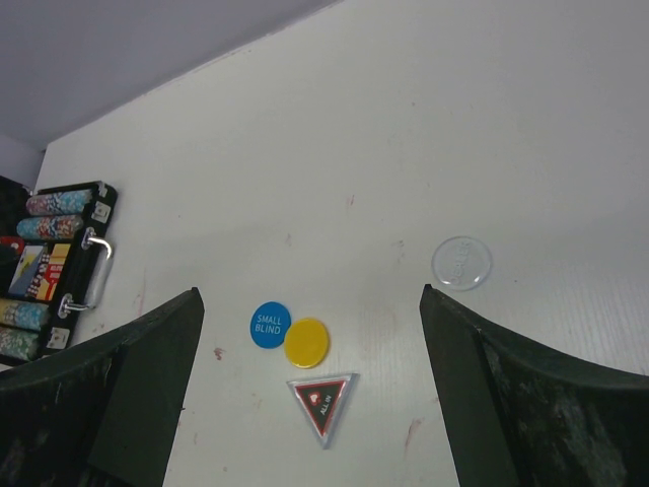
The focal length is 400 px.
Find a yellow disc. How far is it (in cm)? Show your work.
Position in the image: (307, 335)
Edge pixels: (306, 319), (306, 367)
Apparent size = 367 - 319 = 48 px
True size: about 4.8 cm
Distance from the camera = focal length * true size / apparent size = 400 * 4.8 / 48 = 40.0 cm
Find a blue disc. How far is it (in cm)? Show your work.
Position in the image: (271, 319)
Edge pixels: (260, 346), (279, 303)
Apparent size = sqrt((279 - 260)^2 + (346 - 303)^2) = 47 px
True size: about 4.9 cm
Distance from the camera = focal length * true size / apparent size = 400 * 4.9 / 47 = 41.7 cm
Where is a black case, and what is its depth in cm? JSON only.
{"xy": [55, 335], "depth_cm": 56.1}
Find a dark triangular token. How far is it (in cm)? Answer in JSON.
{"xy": [320, 396], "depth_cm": 36.9}
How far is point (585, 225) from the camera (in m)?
0.320
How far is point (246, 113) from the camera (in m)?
0.572
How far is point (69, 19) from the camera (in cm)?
58.8
